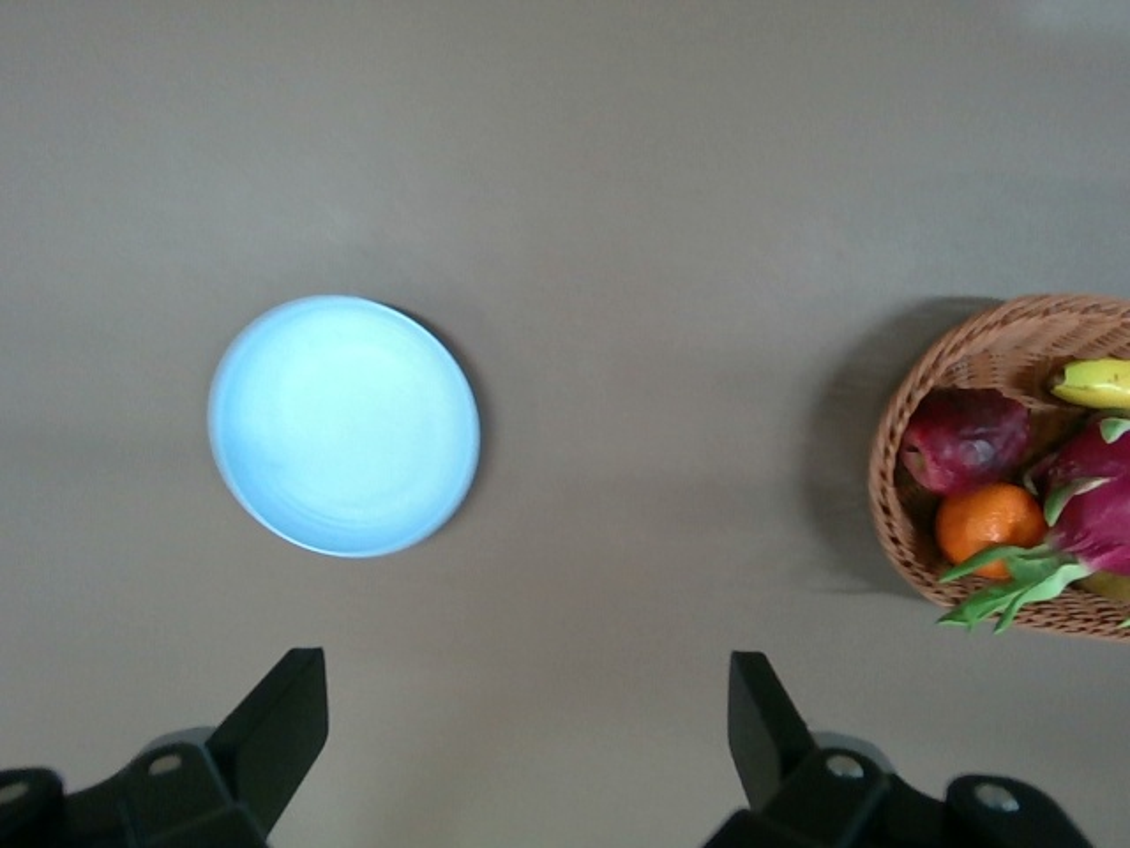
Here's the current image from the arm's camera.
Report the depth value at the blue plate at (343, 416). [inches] 20.9 inches
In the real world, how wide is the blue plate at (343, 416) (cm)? 20.2 centimeters
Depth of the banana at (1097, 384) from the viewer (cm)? 49.1 centimeters
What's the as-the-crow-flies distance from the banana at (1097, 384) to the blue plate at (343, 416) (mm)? 559 millimeters
